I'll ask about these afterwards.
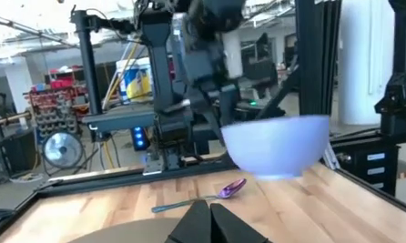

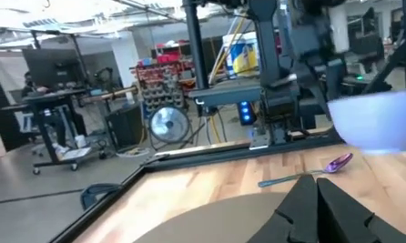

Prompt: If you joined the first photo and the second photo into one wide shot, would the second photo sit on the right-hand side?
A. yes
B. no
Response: B

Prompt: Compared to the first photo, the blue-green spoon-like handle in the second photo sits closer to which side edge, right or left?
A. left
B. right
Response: B

